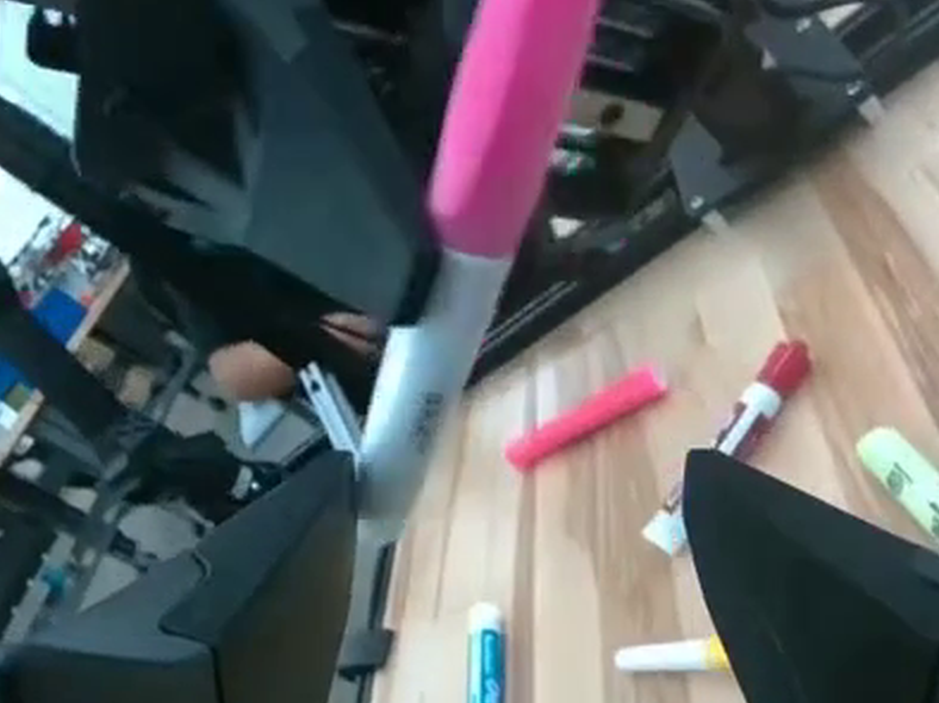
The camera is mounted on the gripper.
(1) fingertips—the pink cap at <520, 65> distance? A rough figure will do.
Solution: Roughly 6 centimeters
